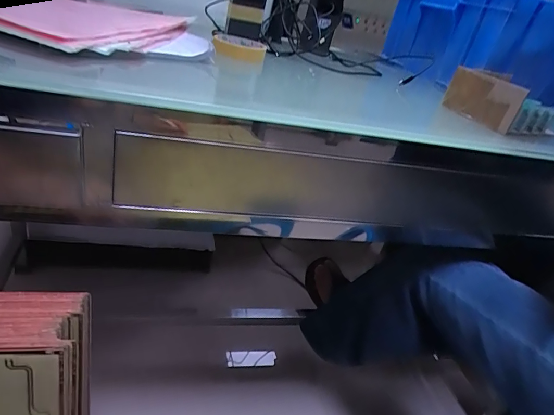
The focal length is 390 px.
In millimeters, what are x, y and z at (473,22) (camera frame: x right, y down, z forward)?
(343, -327, 720)

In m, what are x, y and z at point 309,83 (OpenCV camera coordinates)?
(0.065, -0.257, 0.815)

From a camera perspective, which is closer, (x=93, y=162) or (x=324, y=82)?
(x=93, y=162)

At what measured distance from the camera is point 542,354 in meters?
0.50

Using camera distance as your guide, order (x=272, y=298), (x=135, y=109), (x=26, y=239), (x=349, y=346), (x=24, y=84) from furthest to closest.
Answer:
(x=272, y=298) → (x=26, y=239) → (x=349, y=346) → (x=135, y=109) → (x=24, y=84)

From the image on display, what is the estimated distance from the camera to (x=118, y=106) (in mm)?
367

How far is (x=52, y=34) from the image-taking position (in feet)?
1.25

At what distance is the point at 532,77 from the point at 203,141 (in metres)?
0.62

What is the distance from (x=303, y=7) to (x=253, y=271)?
2.749ft

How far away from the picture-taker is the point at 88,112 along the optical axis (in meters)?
0.35

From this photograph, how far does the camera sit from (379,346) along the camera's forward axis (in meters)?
0.81

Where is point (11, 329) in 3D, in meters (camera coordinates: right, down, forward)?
(-0.295, 0.136, 0.409)

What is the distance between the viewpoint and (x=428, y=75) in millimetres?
806

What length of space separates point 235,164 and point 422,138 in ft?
0.71

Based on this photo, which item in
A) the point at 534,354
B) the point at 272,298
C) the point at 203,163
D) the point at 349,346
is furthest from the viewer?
the point at 272,298

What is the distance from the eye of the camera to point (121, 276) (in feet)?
4.00

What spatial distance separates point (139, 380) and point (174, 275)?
1.375 feet

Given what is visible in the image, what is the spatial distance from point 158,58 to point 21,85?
201mm

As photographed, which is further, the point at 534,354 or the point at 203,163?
the point at 534,354

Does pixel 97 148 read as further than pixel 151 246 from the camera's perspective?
No

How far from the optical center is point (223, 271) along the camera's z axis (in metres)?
1.31

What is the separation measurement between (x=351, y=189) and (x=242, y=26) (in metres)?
0.30

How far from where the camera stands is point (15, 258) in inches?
43.45
